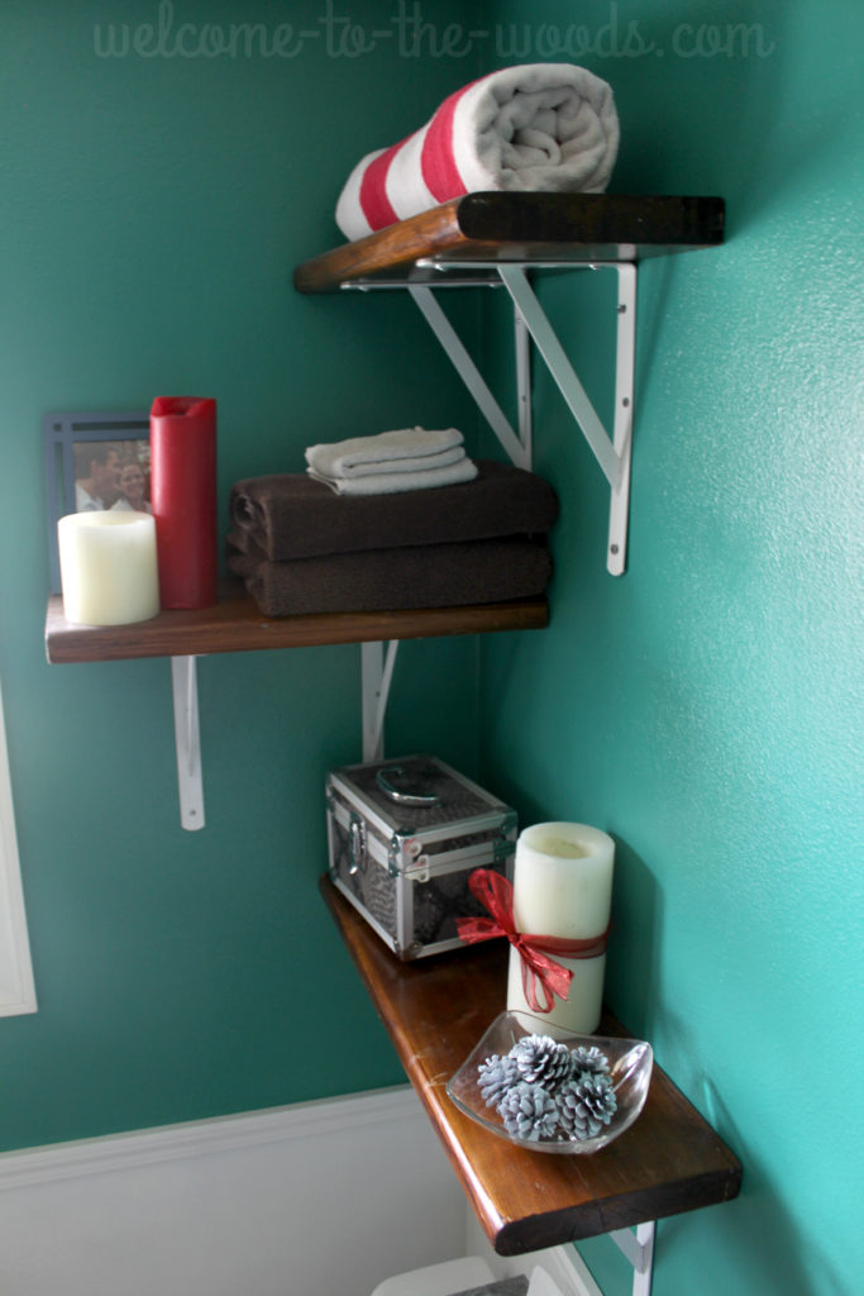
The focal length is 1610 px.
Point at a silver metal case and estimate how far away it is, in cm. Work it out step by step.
Location: (415, 847)
Endpoints: (383, 761), (448, 948)
Size in pixels = √((448 − 383)² + (948 − 761)²) = 198 px
Actual size ≈ 17.7 cm
Depth = focal length × actual size ÷ size in pixels = 1610 × 17.7 ÷ 198 = 143.9 cm
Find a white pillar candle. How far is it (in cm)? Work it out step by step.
Location: (563, 914)
Endpoints: (563, 823), (563, 1033)
Size in pixels = 1033 − 823 = 210 px
Actual size ≈ 16.4 cm
Depth = focal length × actual size ÷ size in pixels = 1610 × 16.4 ÷ 210 = 125.7 cm
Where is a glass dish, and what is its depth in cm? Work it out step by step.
Location: (621, 1075)
Endpoints: (452, 1077), (647, 1087)
Size in pixels = √((647 − 452)² + (1087 − 1077)²) = 195 px
Actual size ≈ 14.7 cm
Depth = focal length × actual size ÷ size in pixels = 1610 × 14.7 ÷ 195 = 121.4 cm
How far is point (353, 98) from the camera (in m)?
1.45
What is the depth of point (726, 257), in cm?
110.2
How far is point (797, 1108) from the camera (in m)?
1.10
